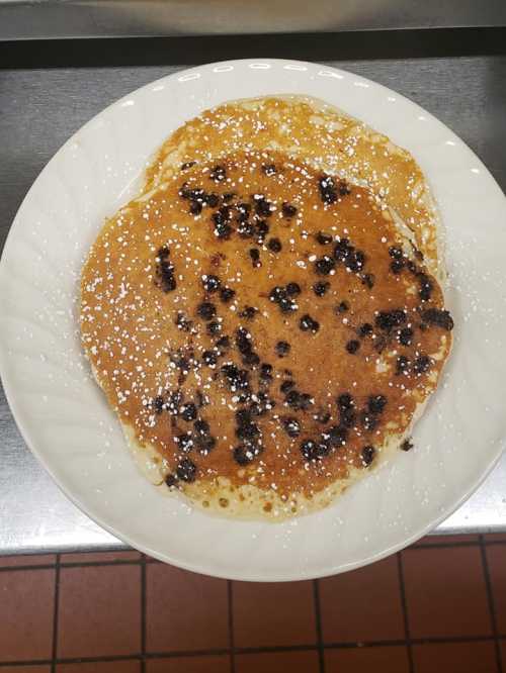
<question>Give me the range from the camera to point (382,475).</question>
<answer>Maybe 142 cm.</answer>
<question>Find the depth of the floor tile at (99,611).</question>
<answer>I'd estimate 186 cm.</answer>
<question>what is distance of point (199,204) to the camera</question>
<answer>I'd say 145 cm.</answer>
<question>What distance is there between the floor tile at (99,611) and point (288,447)?</question>
<answer>My estimate is 62 cm.</answer>
